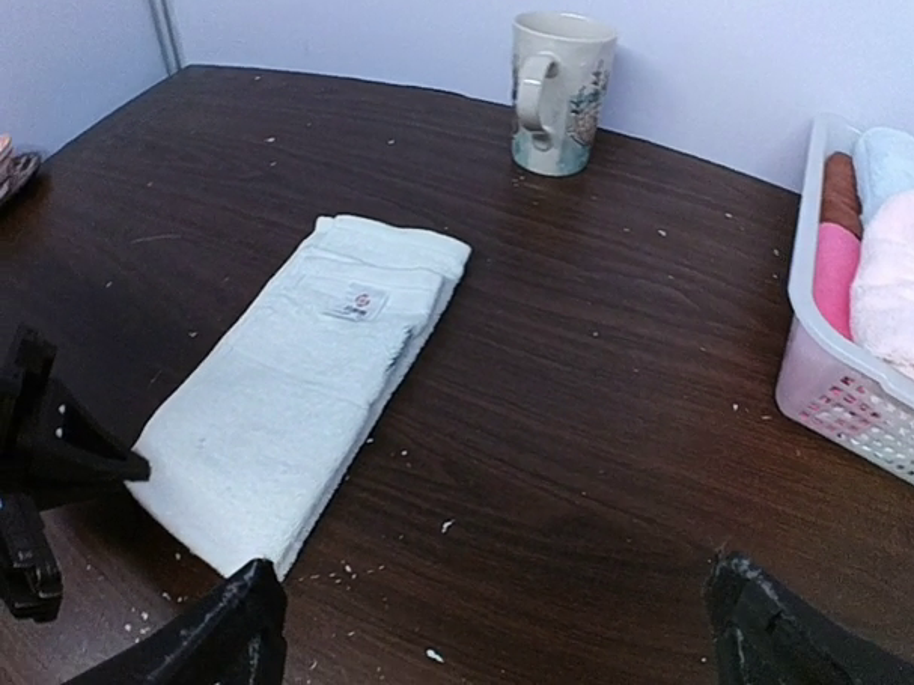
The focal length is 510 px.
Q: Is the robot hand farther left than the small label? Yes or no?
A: No
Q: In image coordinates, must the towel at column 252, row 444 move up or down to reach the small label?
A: Up
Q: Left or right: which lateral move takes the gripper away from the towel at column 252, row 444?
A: Right
